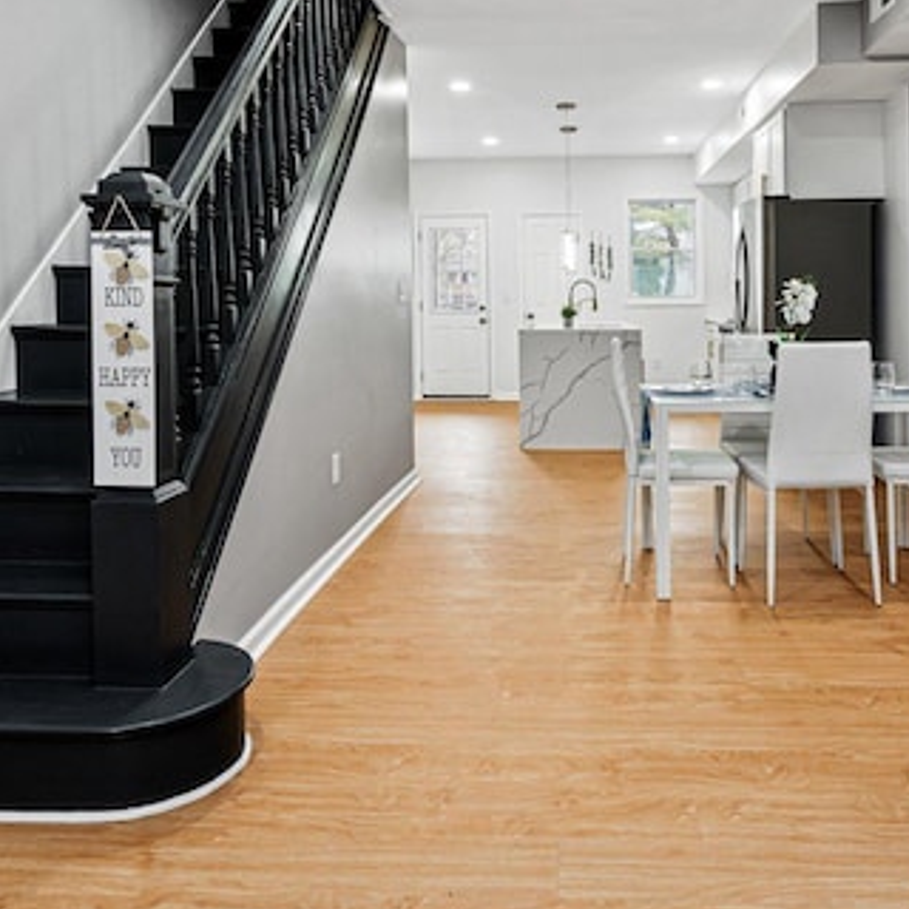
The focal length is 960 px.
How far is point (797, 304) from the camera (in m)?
4.20
